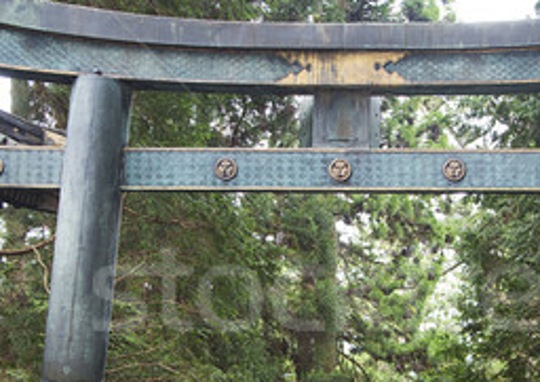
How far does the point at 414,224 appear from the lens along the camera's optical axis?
1787cm

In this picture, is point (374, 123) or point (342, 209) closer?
point (374, 123)

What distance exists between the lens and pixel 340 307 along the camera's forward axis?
48.9 ft

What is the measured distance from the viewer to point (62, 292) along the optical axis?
4622 mm

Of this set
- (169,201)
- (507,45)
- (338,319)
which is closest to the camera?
(507,45)

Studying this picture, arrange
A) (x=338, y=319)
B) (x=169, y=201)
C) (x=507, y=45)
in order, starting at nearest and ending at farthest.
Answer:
(x=507, y=45), (x=169, y=201), (x=338, y=319)

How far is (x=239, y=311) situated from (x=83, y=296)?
619 centimetres

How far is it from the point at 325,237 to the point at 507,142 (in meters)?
4.71

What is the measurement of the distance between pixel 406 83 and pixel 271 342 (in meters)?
10.1

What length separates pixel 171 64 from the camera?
16.6 feet

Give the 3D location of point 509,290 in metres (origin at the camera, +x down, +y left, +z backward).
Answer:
(1.23, -3.00, -10.53)

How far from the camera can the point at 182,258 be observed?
9.71m

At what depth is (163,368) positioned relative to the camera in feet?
29.4

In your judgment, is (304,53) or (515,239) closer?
(304,53)

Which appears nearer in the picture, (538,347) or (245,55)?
(245,55)

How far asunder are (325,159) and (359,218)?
41.9 ft

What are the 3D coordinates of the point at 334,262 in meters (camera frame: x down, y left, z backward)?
(1.25, -1.12, -14.99)

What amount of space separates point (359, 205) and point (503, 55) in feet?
40.6

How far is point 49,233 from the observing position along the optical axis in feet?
35.4

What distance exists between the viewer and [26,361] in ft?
31.9

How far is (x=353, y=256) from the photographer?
17.3m

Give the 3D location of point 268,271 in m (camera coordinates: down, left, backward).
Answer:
(1.01, 0.01, -10.92)

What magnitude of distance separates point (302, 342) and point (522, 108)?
685 cm
